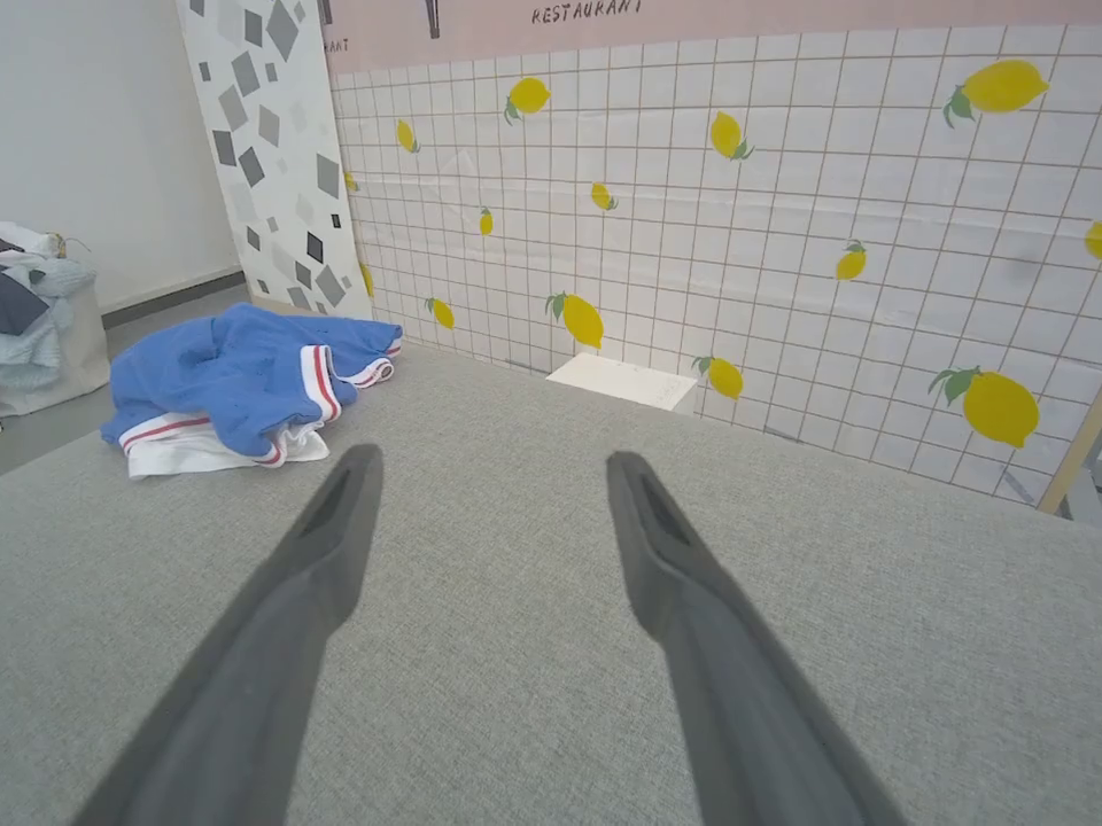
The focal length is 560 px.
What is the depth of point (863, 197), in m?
0.674
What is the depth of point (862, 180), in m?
0.667
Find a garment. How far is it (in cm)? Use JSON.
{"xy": [250, 374], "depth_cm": 41.9}
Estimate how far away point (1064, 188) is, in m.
0.558
